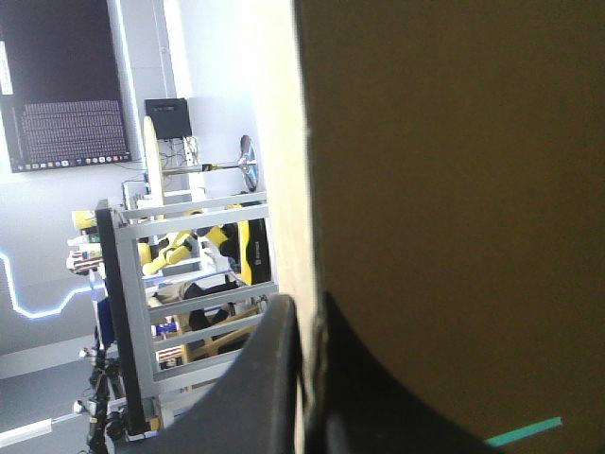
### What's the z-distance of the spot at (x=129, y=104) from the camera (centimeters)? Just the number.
570.3

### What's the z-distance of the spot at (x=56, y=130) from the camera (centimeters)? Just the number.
543.9

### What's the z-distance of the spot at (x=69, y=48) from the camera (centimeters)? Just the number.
540.2

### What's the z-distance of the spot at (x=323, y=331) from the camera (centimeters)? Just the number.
9.4

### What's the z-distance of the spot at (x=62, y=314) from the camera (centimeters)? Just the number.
563.8

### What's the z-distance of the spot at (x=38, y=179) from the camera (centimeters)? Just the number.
542.8

